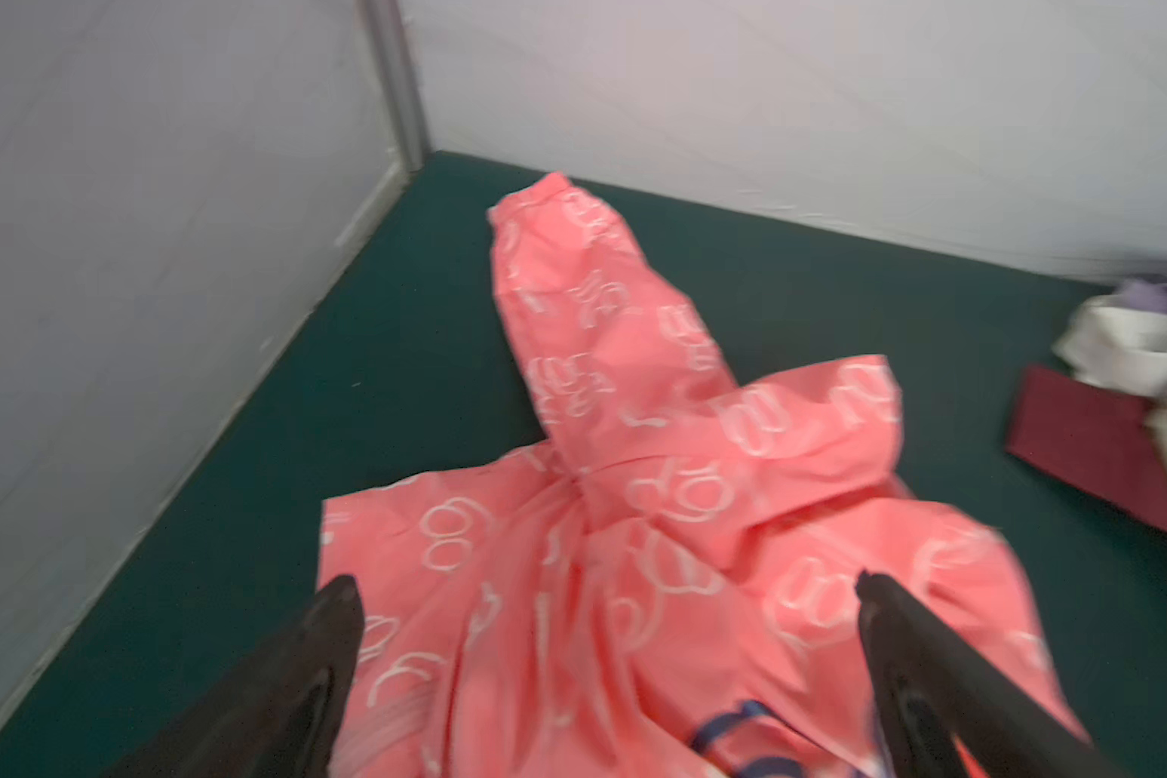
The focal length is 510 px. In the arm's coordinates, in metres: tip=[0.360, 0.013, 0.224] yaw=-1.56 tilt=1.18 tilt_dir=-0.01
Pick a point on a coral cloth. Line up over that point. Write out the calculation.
Coral cloth: pixel (638, 496)
Spot straight below the gripper: (585, 709)
Offset right in the image: about 0.024 m
Offset up in the image: about 0.077 m
Image right, in the arm's axes = (cos(yaw), sin(yaw)) = (cos(-1.56), sin(-1.56)) = (0.011, -1.000)
Image up, in the arm's axes = (-sin(yaw), cos(yaw)) = (1.000, 0.011)
Move = offset right * image right + offset up * image up = 0.024 * (0.011, -1.000) + 0.077 * (1.000, 0.011) = (0.077, -0.023) m
Target = tip + move = (0.360, 0.013) + (0.077, -0.023) = (0.437, -0.010) m
Distance to move = sqrt(0.077^2 + (-0.023)^2) = 0.080 m
Lined up already (within 0.02 m)? 0.080 >= 0.02, so no
